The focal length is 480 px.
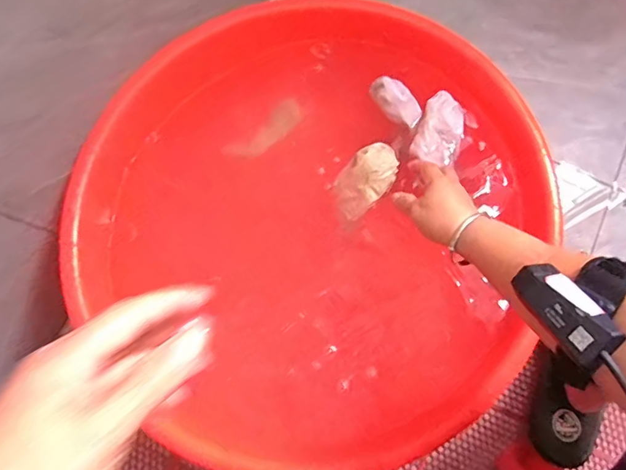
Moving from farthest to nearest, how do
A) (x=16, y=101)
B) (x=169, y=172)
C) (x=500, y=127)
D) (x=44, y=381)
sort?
(x=169, y=172), (x=500, y=127), (x=16, y=101), (x=44, y=381)

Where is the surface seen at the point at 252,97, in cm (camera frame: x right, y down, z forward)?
(-7.7, -18.8, 66.9)

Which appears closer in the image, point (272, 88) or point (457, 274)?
point (457, 274)

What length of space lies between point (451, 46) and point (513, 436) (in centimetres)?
50.6

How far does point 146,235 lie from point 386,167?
0.31m

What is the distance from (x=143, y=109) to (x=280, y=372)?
355 mm

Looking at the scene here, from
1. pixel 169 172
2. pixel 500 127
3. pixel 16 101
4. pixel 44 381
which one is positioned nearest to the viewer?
pixel 44 381

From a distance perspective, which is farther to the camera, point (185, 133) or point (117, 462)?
point (185, 133)

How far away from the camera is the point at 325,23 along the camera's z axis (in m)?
0.63

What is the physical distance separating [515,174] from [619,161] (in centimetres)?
26.6

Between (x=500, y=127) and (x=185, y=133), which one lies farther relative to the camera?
(x=185, y=133)

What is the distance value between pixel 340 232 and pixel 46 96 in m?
0.33

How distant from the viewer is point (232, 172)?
2.255 feet

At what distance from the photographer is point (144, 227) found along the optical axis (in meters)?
0.63

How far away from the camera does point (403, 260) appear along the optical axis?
22.11 inches

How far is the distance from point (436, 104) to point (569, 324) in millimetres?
382

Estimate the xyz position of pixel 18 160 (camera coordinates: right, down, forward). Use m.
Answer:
(-0.287, -0.077, 0.533)

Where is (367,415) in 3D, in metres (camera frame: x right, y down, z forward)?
(0.062, 0.189, 0.526)

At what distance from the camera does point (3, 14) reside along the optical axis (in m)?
0.44

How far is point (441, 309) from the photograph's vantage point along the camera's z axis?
0.55 m

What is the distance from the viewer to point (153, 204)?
0.64 meters

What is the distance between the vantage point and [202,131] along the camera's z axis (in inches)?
26.07

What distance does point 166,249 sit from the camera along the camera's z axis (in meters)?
0.65
